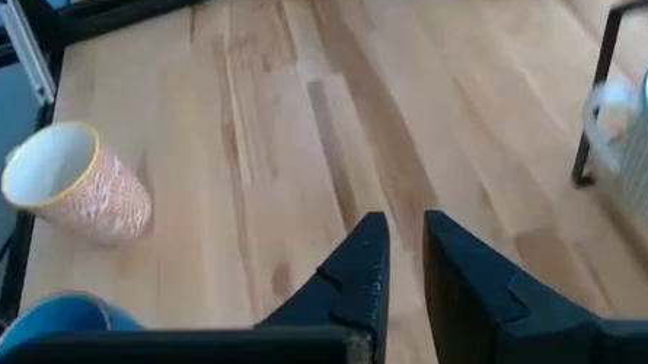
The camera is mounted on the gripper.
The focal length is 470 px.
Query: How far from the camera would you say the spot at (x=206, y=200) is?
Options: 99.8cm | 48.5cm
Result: 48.5cm
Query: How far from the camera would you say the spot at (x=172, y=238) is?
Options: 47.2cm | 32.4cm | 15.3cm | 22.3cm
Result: 47.2cm
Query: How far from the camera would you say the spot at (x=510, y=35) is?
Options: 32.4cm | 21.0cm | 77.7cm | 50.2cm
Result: 50.2cm
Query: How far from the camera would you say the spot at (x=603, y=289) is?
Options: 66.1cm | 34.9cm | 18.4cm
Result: 34.9cm
